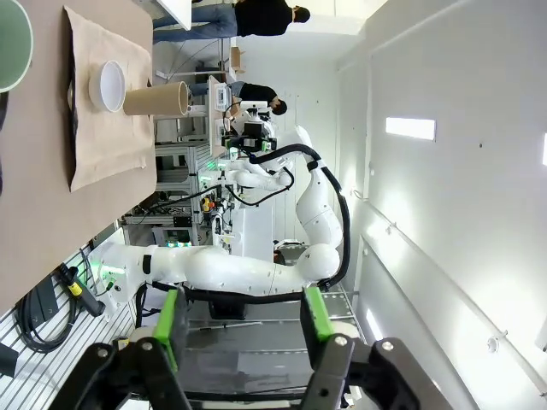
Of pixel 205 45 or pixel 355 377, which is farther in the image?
pixel 205 45

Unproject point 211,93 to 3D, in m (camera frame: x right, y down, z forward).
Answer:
(-0.380, -0.812, 2.010)

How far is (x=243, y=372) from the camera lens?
130.80 inches

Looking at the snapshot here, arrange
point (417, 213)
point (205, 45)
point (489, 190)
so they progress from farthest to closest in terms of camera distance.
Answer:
1. point (205, 45)
2. point (417, 213)
3. point (489, 190)

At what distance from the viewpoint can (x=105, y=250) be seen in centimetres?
86.4

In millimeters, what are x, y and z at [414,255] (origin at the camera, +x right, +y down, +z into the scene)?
(1626, 490, 3147)

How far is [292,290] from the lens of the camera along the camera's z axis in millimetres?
861

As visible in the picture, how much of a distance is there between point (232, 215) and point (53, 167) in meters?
2.105

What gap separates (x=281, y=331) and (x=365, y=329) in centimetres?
165.3

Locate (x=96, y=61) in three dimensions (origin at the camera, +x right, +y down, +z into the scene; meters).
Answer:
(-0.367, -0.324, 0.544)

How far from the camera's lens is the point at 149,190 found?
0.929m

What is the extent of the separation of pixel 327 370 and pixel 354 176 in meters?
5.263

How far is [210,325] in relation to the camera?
12.140 feet

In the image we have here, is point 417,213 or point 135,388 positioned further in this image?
point 417,213

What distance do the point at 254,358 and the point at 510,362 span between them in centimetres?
279.5

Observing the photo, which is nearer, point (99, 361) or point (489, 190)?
point (99, 361)

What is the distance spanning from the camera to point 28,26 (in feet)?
0.605

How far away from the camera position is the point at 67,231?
502 mm

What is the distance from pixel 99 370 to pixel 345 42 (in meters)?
5.584

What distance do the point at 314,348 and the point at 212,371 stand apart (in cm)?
374.2

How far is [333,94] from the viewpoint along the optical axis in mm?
5062

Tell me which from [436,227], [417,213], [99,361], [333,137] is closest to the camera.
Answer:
[99,361]

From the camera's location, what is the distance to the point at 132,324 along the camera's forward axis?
3.400ft
